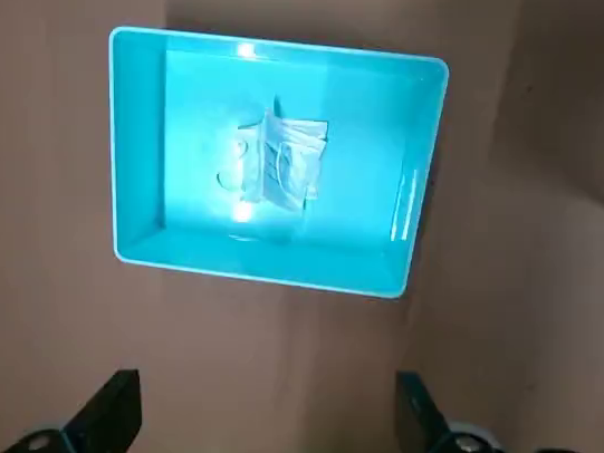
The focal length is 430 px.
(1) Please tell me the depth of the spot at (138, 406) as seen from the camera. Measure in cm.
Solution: 14
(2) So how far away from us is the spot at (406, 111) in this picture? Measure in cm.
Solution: 50
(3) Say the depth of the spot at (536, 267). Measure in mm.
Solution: 538
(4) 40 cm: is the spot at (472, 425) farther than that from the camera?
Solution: yep
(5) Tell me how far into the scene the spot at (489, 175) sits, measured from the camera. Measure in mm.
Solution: 511
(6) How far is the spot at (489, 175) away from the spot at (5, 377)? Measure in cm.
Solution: 75
